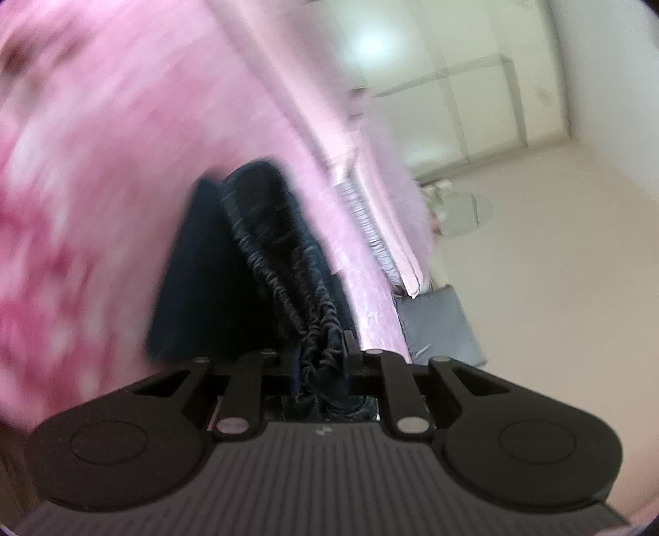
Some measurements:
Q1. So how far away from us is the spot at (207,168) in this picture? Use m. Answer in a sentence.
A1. The spot at (207,168) has a depth from the camera of 0.286 metres.

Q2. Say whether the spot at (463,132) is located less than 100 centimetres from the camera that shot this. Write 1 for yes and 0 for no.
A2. 0

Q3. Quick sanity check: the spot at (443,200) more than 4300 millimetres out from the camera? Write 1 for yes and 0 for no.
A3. 0

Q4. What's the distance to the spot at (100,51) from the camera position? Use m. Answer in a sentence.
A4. Relative to the camera, the spot at (100,51) sits at a depth of 0.155 metres.

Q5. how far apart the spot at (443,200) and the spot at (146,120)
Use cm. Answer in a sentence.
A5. The direct distance between the spot at (443,200) and the spot at (146,120) works out to 229.5 centimetres.

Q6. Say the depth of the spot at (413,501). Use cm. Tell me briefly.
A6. The spot at (413,501) is at a depth of 3.7 centimetres.

